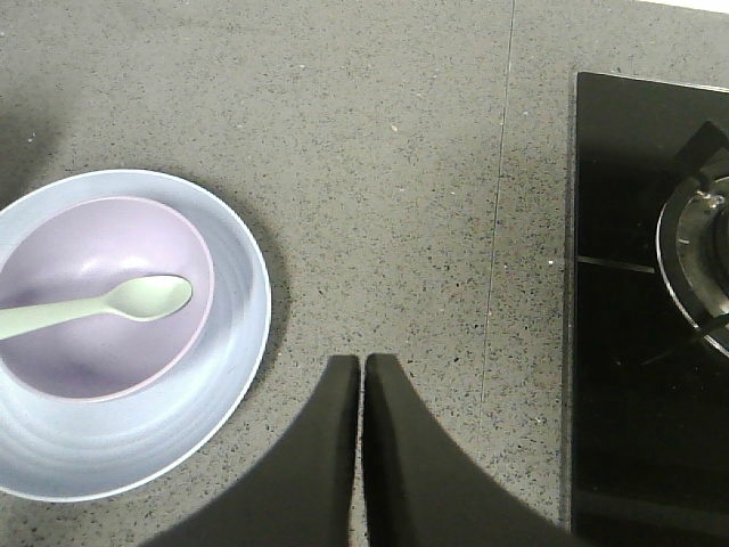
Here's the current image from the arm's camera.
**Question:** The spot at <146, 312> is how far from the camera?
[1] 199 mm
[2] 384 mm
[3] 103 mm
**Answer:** 2

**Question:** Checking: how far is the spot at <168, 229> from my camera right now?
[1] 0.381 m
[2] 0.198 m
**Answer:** 1

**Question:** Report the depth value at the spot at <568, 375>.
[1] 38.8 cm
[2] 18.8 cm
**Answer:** 1

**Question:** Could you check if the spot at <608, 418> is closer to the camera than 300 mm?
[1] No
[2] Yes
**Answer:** 1

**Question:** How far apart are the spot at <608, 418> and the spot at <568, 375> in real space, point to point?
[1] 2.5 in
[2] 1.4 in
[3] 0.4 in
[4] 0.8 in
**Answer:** 2

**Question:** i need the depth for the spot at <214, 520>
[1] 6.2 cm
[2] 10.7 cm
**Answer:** 1

